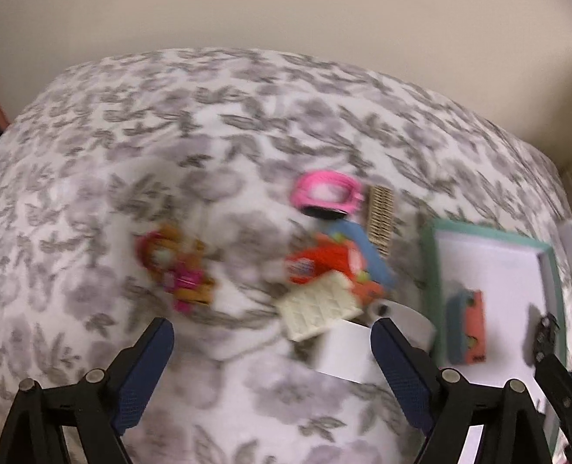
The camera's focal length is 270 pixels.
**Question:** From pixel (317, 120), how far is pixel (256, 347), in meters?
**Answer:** 0.263

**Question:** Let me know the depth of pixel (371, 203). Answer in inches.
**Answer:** 9.7

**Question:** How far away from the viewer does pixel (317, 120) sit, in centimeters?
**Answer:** 30.9

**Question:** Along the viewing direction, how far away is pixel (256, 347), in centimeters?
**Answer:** 19.3

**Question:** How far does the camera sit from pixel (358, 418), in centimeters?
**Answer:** 16.9

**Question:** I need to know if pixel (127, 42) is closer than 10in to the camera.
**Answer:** No

